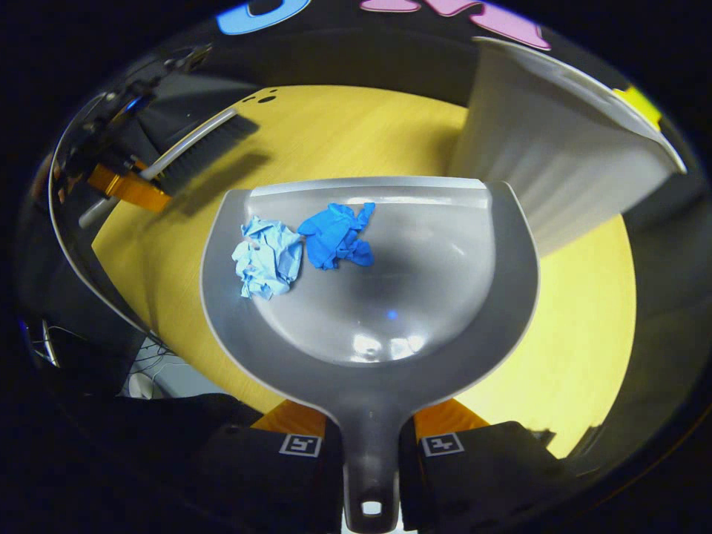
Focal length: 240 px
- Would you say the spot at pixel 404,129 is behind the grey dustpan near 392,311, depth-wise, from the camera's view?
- yes
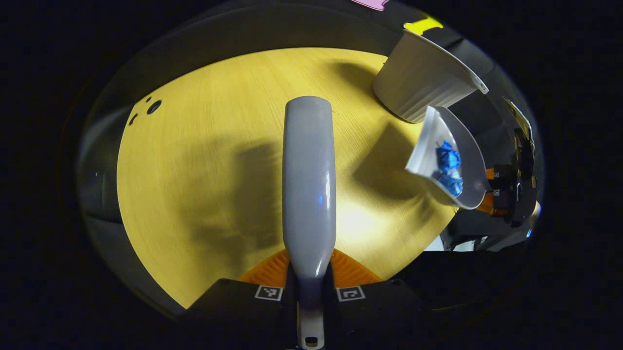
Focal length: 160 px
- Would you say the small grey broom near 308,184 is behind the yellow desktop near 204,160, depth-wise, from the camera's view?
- no
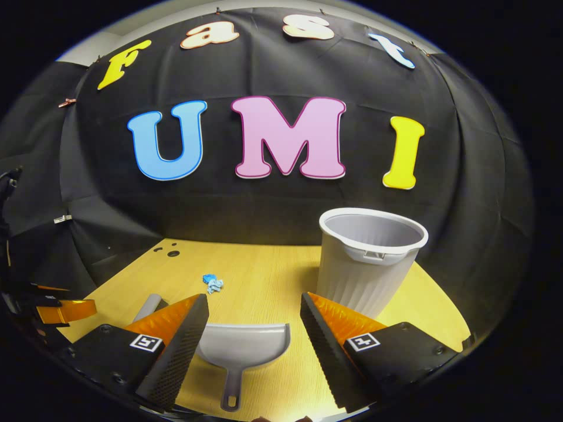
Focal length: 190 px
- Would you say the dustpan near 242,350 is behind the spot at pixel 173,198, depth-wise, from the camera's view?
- no
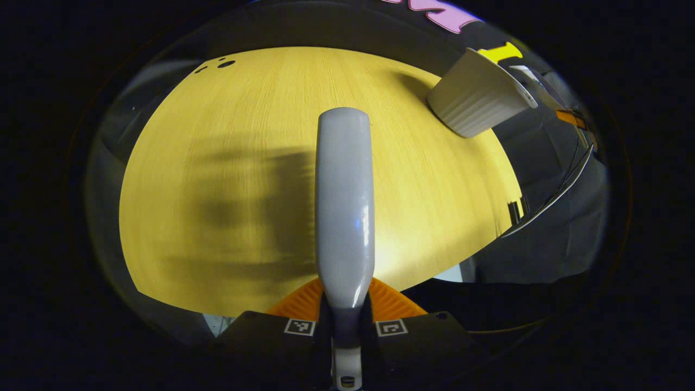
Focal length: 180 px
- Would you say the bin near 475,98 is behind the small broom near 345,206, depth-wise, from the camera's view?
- yes
